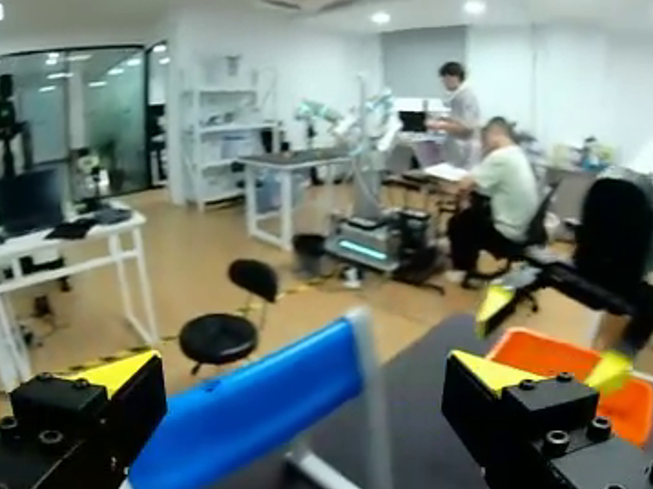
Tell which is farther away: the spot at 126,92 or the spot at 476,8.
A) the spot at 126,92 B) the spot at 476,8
A)

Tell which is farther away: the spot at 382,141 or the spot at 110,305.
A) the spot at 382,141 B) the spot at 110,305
A)

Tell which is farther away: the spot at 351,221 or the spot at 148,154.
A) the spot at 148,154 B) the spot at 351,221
A)

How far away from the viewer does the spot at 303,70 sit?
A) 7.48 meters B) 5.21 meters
B)

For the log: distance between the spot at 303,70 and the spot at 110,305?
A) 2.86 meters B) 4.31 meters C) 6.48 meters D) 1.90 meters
B)

